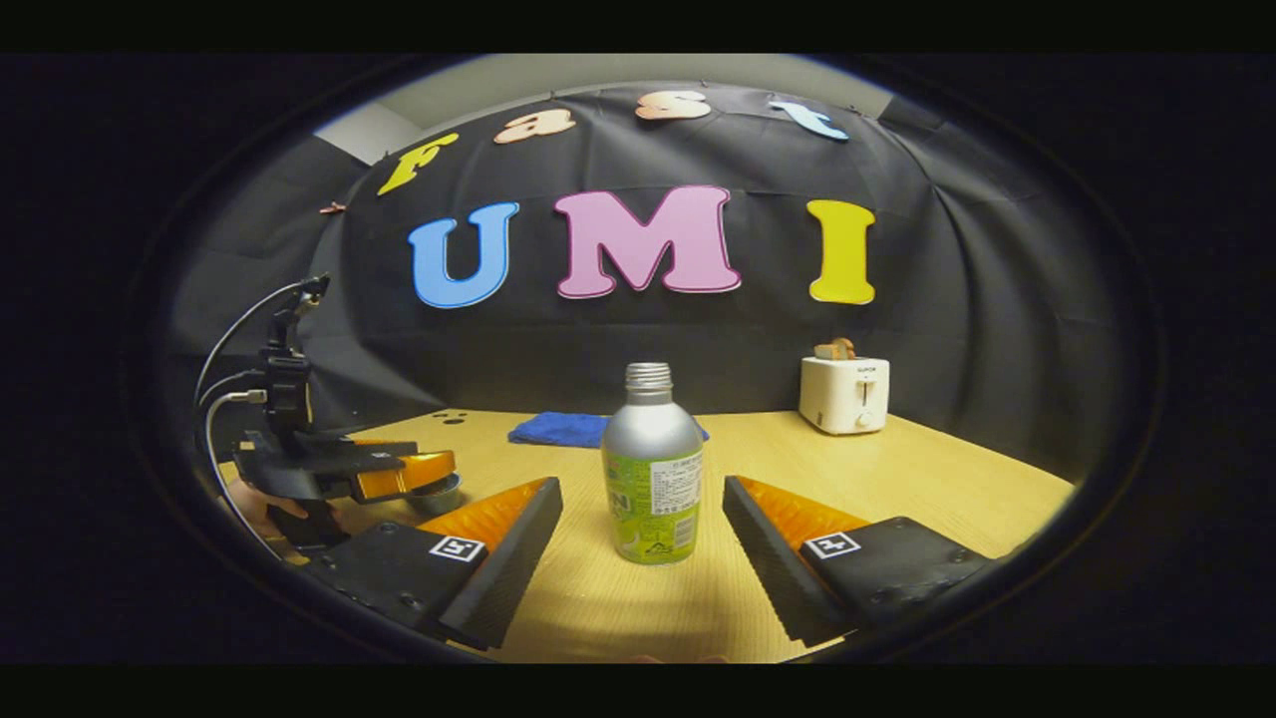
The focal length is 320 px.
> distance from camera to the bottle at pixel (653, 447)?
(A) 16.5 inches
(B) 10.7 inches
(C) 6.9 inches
(C)
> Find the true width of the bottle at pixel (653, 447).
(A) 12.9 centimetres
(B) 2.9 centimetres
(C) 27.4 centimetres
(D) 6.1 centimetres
(D)
